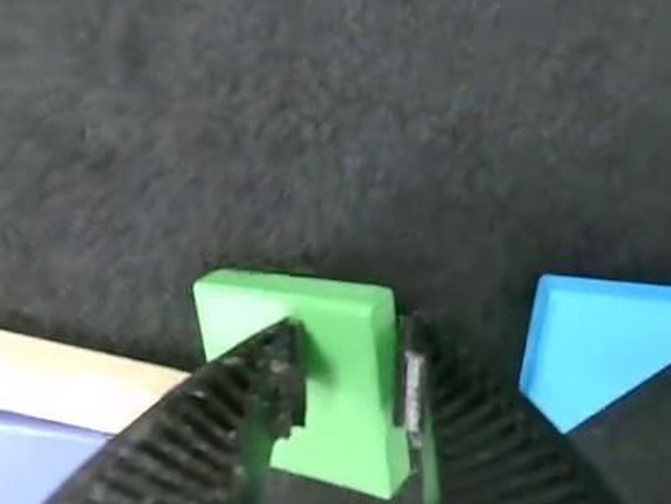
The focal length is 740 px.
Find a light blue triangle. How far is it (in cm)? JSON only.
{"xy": [604, 335], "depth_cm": 12.8}
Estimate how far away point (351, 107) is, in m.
0.12
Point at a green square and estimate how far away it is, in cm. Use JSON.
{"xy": [347, 445], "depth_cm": 13.0}
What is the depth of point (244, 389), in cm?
10.8
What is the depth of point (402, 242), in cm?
13.0
